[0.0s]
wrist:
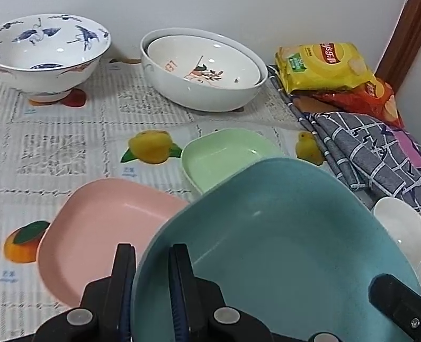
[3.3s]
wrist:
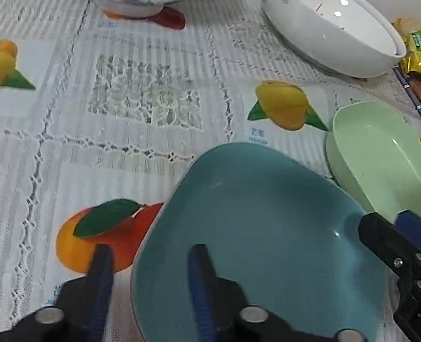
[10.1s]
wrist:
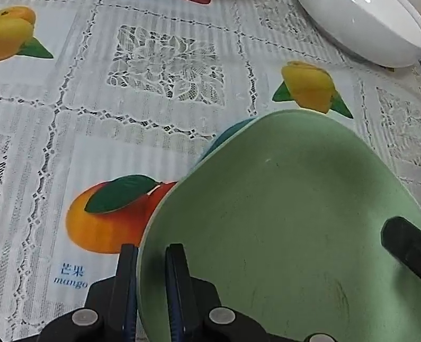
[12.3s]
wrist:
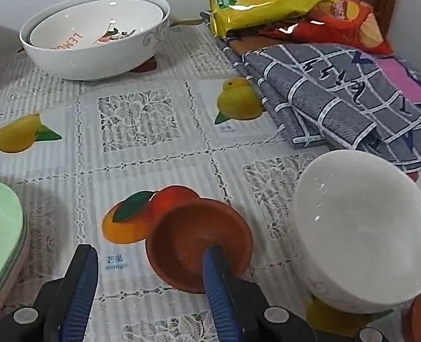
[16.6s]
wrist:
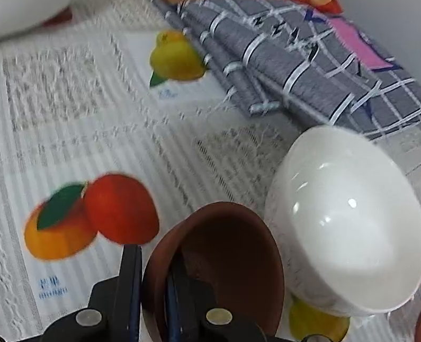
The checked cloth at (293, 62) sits 23.4 centimetres from the camera.
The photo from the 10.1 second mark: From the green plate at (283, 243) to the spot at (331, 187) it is 4.3 centimetres.
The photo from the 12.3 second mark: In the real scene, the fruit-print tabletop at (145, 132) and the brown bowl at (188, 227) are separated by 12.6 centimetres, point to point.
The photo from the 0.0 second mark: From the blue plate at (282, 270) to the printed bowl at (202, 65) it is 45.2 centimetres.
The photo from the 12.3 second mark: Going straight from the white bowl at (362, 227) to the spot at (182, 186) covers 15.9 centimetres.
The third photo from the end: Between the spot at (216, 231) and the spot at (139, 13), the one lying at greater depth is the spot at (139, 13).
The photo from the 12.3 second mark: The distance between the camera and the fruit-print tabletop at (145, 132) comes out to 31.9 centimetres.
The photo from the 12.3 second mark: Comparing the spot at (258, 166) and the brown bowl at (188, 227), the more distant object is the spot at (258, 166).
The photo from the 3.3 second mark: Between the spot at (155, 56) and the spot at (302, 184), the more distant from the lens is the spot at (155, 56).
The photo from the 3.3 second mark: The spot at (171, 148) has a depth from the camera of 21.3 centimetres.
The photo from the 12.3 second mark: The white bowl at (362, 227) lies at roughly 25.2 centimetres from the camera.
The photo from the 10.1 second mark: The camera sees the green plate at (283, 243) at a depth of 15.8 centimetres.
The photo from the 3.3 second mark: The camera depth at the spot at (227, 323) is 7.6 centimetres.
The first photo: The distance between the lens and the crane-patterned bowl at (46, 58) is 43.6 centimetres.
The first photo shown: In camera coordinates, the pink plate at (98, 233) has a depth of 28.7 centimetres.
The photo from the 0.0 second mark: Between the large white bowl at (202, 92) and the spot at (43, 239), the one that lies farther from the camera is the large white bowl at (202, 92).
